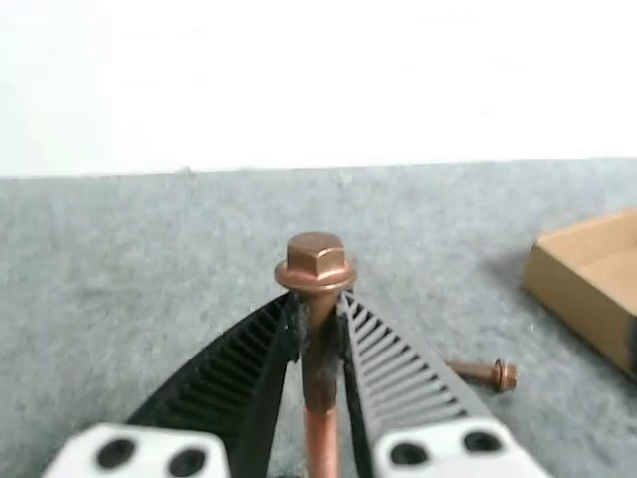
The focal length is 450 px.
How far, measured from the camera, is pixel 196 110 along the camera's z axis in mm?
423

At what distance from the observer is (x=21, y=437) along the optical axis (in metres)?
0.223

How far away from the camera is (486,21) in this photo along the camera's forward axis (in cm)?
43.1

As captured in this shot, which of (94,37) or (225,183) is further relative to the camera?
(225,183)

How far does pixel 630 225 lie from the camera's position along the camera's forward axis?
1.225 ft

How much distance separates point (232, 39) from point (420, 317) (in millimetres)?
285

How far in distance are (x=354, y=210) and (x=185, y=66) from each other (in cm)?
19.8

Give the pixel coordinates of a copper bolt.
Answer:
(317, 270)

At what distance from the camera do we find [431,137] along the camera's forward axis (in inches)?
19.28

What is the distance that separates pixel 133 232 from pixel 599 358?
0.348 meters

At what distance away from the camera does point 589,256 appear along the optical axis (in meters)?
0.366

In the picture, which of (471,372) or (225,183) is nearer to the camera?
(471,372)

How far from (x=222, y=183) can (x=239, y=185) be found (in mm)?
17

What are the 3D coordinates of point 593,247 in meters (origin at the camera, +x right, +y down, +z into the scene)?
(0.222, 0.007, 0.363)

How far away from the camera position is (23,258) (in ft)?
1.091

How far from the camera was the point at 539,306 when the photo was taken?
1.063 ft

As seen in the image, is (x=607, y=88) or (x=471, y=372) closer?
(x=471, y=372)

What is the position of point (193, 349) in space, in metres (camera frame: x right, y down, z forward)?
(-0.076, 0.067, 0.274)
